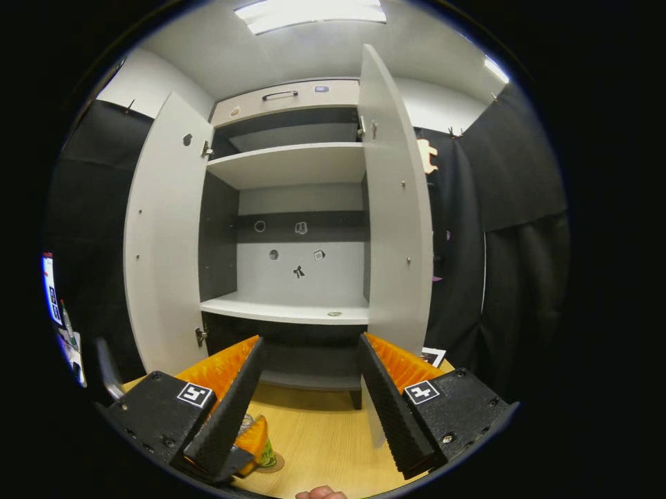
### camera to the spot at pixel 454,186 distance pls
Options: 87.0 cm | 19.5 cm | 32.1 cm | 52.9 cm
87.0 cm

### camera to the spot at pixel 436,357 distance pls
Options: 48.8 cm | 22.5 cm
48.8 cm

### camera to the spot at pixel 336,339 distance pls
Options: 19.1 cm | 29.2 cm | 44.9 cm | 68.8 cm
68.8 cm

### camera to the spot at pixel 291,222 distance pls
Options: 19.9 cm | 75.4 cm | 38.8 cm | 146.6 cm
75.4 cm

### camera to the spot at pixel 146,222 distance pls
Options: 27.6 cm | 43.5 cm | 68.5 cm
27.6 cm

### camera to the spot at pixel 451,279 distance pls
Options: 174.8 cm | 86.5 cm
86.5 cm

